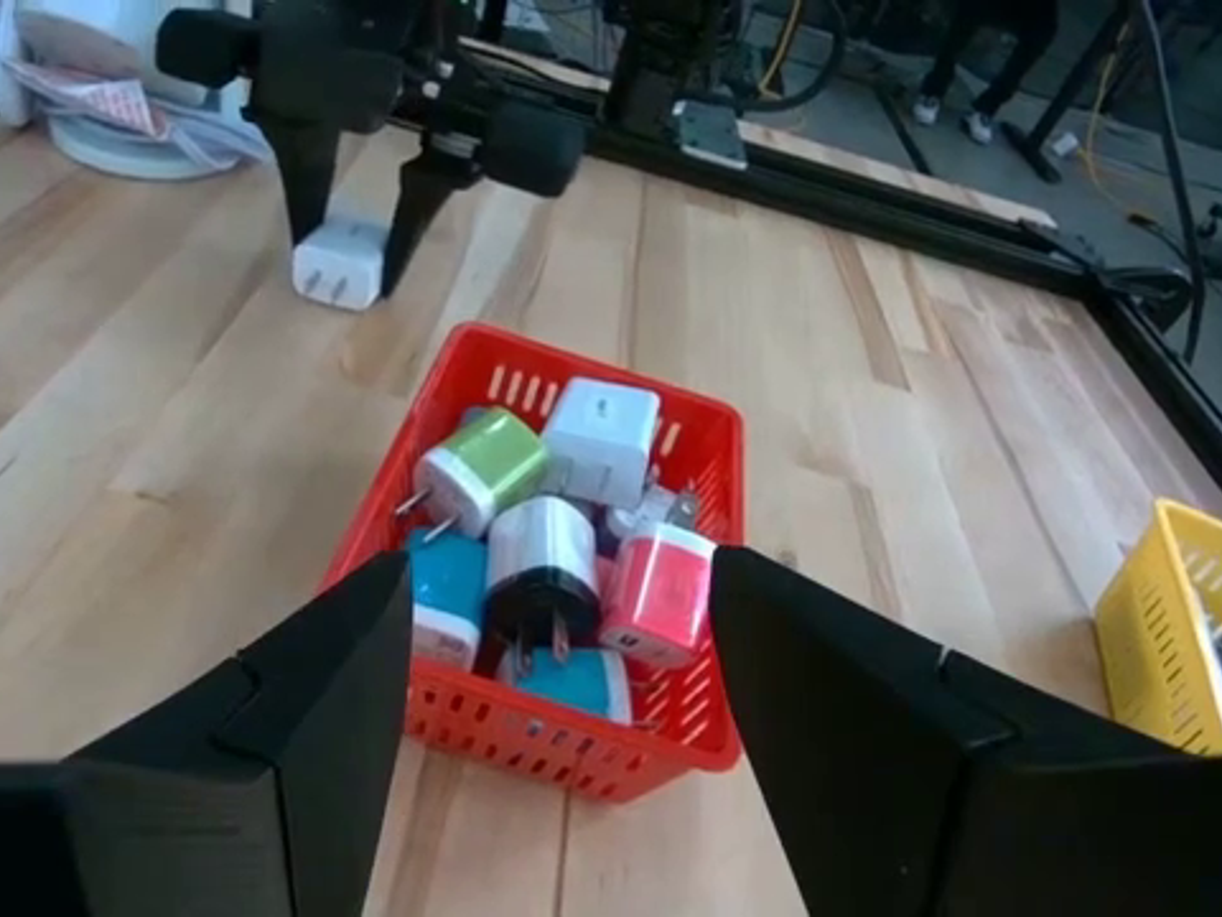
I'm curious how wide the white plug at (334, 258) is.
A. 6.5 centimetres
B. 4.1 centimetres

B

